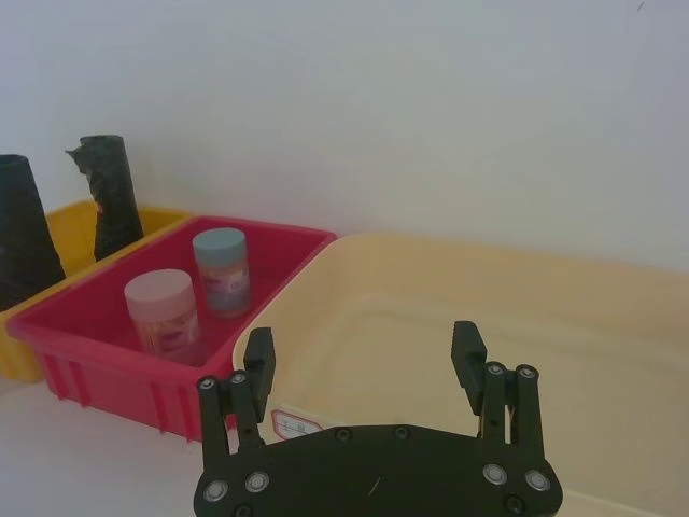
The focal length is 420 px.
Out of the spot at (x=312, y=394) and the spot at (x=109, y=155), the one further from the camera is the spot at (x=109, y=155).
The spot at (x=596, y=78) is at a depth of 325 mm.
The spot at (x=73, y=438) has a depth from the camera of 300 mm.
